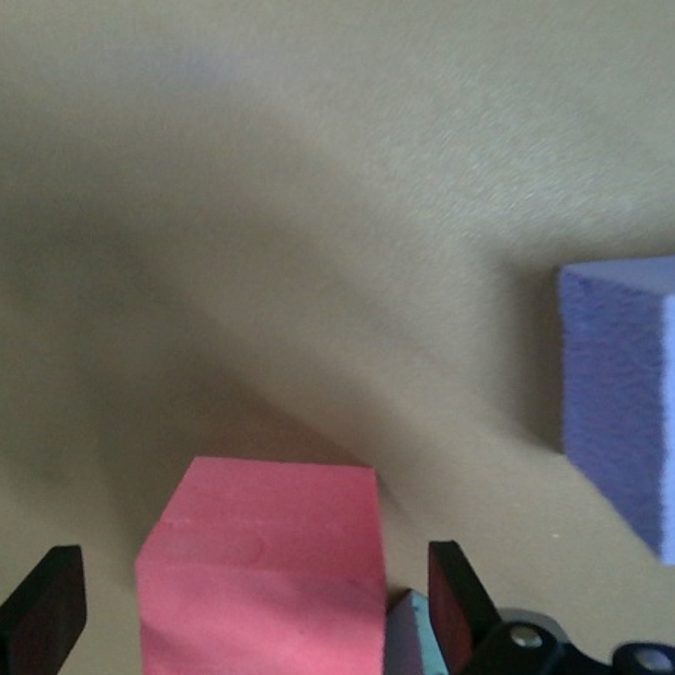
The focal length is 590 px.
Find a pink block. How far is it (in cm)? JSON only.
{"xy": [260, 560], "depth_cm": 13.5}
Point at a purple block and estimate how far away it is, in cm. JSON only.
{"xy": [671, 335], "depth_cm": 11.4}
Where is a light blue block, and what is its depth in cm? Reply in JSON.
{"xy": [411, 653], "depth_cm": 17.1}
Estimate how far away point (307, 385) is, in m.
0.184
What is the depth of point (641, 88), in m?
0.156
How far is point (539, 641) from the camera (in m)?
0.101
